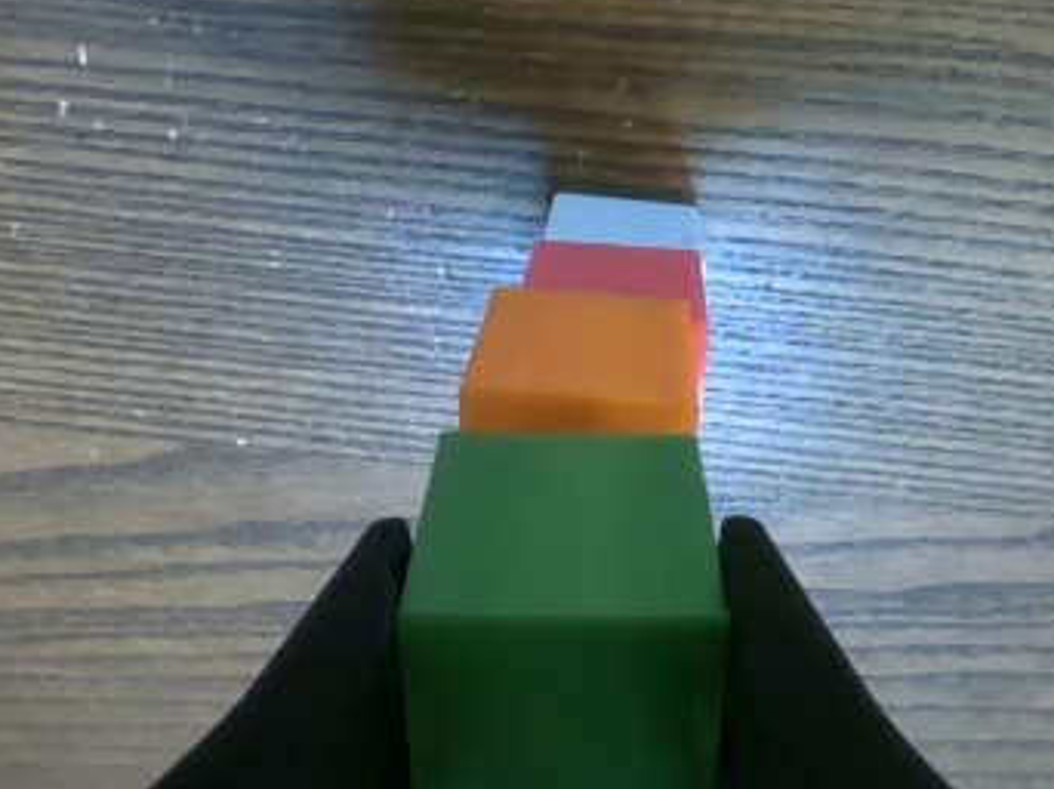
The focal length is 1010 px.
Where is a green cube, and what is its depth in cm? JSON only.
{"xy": [562, 602], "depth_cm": 8.2}
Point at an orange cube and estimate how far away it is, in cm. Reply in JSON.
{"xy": [580, 365], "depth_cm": 11.4}
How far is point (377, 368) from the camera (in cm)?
19.6
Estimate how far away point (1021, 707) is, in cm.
21.5
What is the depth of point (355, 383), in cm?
19.8
